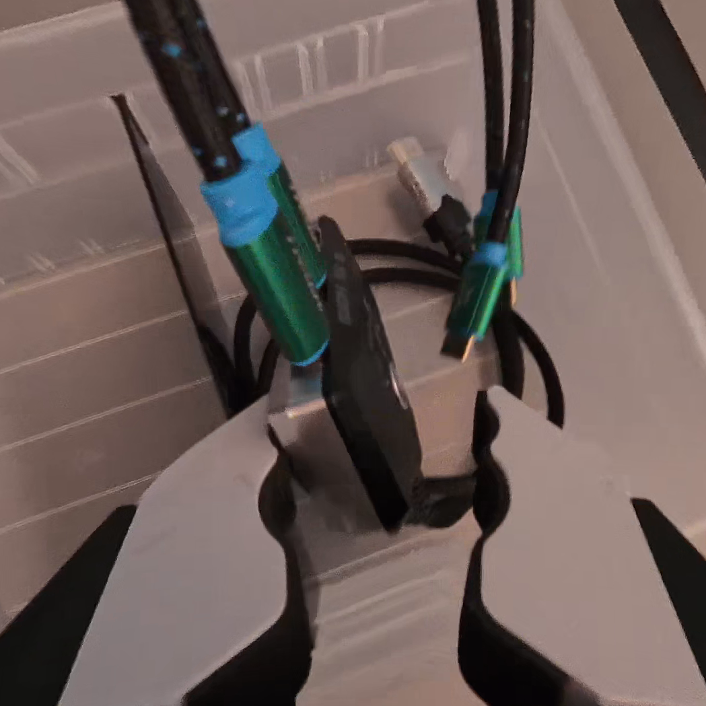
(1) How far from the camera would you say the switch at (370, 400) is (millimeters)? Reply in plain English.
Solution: The range from the camera to the switch at (370, 400) is 111 millimeters.
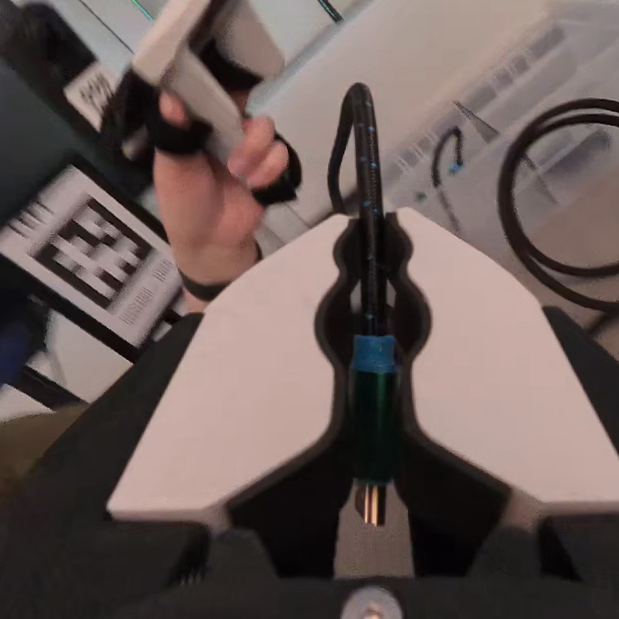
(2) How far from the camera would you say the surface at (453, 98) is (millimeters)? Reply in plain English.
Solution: The range from the camera to the surface at (453, 98) is 568 millimeters.
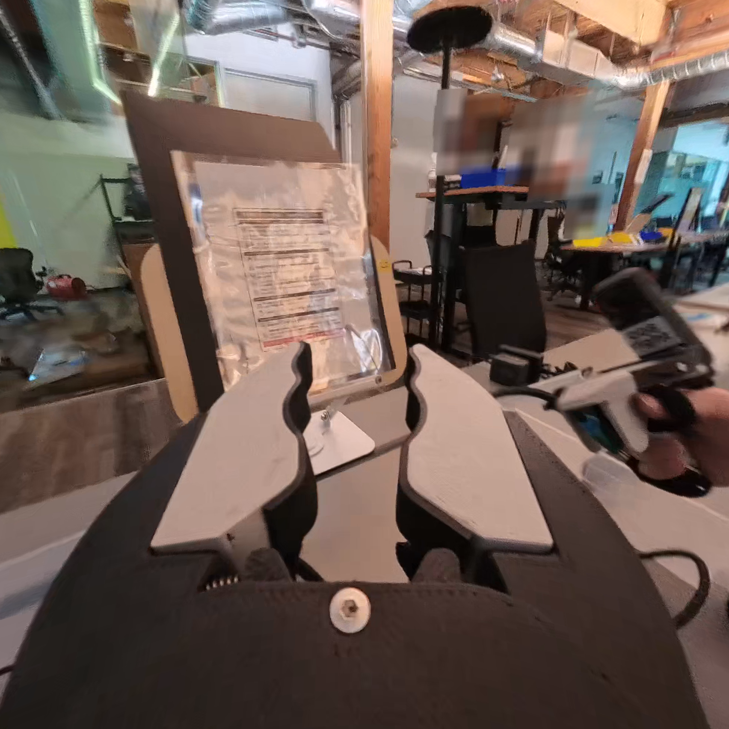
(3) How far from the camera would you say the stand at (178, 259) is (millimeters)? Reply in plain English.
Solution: The range from the camera to the stand at (178, 259) is 395 millimeters.
